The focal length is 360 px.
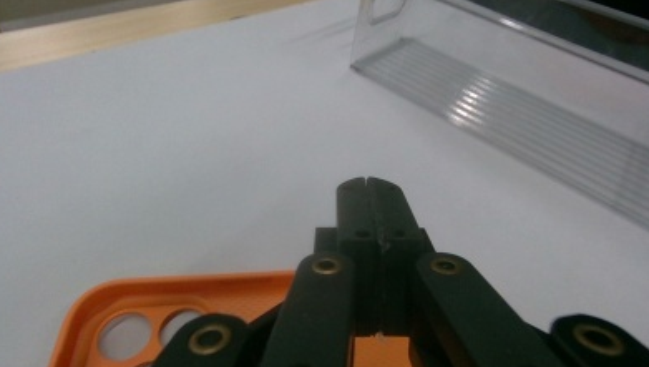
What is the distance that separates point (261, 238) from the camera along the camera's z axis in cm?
16.6

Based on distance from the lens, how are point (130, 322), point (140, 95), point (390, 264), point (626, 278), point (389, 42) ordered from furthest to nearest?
point (389, 42)
point (140, 95)
point (626, 278)
point (130, 322)
point (390, 264)

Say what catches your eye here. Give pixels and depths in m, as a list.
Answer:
- case (145, 318): 0.133 m

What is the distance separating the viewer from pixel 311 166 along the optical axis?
203mm

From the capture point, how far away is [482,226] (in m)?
0.19

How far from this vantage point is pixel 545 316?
15.8 centimetres

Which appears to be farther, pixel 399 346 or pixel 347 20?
pixel 347 20

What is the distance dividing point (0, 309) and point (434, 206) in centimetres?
19.0

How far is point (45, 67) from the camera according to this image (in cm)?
23.3

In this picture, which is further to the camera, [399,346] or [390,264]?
[399,346]

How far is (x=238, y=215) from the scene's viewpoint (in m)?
0.17

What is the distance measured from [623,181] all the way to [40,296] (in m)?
0.32

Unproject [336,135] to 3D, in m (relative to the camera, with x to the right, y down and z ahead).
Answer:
(0.007, -0.030, 0.225)

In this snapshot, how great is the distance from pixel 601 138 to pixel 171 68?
0.32 m

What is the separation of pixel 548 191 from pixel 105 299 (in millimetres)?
235

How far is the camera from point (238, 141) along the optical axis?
0.21 meters

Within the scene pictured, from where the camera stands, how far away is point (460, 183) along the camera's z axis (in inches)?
8.28

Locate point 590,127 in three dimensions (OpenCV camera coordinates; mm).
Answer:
(205, -44, 273)
